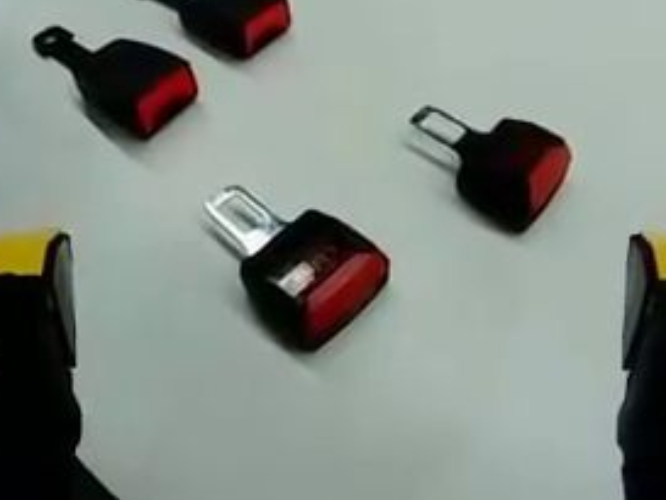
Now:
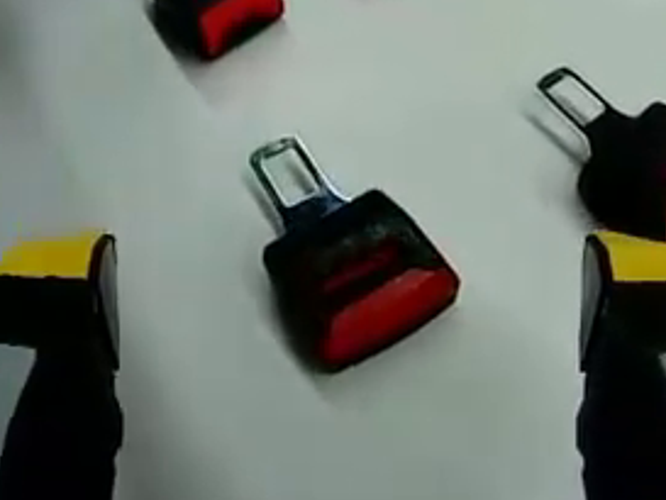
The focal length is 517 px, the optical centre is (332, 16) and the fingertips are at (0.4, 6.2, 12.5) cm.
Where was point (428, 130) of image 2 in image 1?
[333, 166]
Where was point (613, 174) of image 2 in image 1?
[480, 172]
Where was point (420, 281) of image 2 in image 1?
[363, 263]
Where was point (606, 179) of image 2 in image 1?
[475, 177]
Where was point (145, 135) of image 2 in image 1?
[105, 203]
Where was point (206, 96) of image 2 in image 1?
[149, 167]
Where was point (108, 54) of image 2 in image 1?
[51, 144]
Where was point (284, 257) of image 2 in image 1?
[257, 270]
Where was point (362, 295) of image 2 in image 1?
[324, 283]
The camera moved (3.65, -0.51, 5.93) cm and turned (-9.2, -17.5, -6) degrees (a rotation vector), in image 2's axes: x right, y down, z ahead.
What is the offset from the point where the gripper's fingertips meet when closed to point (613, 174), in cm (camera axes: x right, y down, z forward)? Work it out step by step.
In image 1: (480, 172)
Lens distortion: too large to triangulate
Depth ~ 15.5 cm
Right of the camera ~ 9.8 cm
Down from the camera ~ 5.5 cm
From the fingertips = (right, down, depth) - fingertips = (9.8, 5.5, 15.5) - (0.4, 6.2, 12.5) = (9.4, -0.7, 3.0) cm
Between the fingers? no
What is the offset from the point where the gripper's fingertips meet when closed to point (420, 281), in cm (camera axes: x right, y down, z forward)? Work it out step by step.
In image 1: (363, 263)
Lens distortion: large, but it has little effect on this depth
With the camera's turn undone = (363, 263) rotated by (9.2, 17.5, 6) degrees = (500, 188)
Parallax in y = 188 - 281 = -93 px
Pixels from centre = 188 - 16 = 172 px
Depth = (focal length * move down - pixels from centre * move ahead) / parallax = (517 * (-0.51) - 172 * 5.93) / (-93) = (-263.67 - 1019.96) / (-93) = -1283.63 / (-93) = 13.8 cm
Right of the camera ~ 2.6 cm
Down from the camera ~ 7.9 cm
From the fingertips = (right, down, depth) - fingertips = (2.6, 7.9, 13.8) - (0.4, 6.2, 12.5) = (2.2, 1.7, 1.3) cm
Between the fingers? maybe
